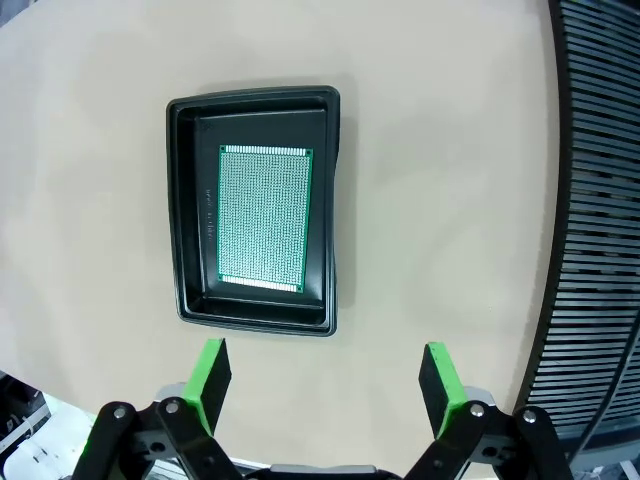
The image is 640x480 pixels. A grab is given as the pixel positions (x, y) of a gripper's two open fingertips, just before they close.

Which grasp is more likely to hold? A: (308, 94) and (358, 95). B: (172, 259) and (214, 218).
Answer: B

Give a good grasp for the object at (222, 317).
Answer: [[309, 237], [358, 239]]

